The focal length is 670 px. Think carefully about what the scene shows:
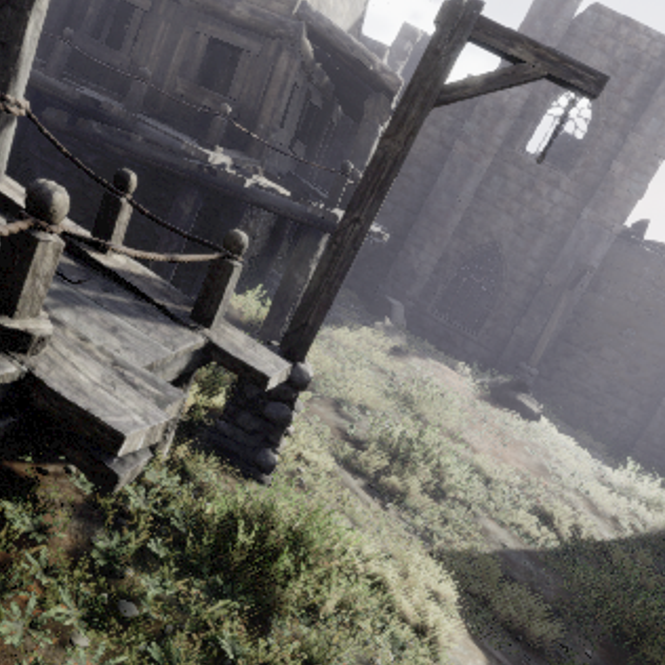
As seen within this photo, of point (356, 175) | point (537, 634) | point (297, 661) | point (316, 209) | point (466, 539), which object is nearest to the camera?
point (297, 661)

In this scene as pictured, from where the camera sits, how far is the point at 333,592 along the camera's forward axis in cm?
518

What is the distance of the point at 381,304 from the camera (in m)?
20.6

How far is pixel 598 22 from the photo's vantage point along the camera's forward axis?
22512mm

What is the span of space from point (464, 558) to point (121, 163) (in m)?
9.78

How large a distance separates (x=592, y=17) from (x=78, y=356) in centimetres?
2358

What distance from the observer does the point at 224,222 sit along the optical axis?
43.2 feet

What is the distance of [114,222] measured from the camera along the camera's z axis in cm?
544

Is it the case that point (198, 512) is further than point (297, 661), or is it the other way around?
point (198, 512)

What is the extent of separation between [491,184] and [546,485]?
43.1ft

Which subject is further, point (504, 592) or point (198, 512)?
point (504, 592)

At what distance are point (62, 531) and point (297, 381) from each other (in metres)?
2.74

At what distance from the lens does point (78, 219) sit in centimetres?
1353

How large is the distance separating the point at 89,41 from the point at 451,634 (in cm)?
1257

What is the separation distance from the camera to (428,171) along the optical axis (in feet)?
76.7

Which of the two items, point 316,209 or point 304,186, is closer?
point 316,209

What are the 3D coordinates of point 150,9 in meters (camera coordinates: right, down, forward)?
(-3.60, -6.31, 12.97)

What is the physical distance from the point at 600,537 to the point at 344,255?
807cm

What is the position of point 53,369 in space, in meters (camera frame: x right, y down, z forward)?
(-1.37, 0.18, 3.16)

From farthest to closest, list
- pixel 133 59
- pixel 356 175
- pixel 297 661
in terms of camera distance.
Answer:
pixel 133 59, pixel 356 175, pixel 297 661

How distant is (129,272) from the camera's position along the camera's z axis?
5.45 metres

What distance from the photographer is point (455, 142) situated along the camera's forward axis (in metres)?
22.9

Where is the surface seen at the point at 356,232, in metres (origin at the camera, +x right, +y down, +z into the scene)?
(0.20, -0.93, 6.34)
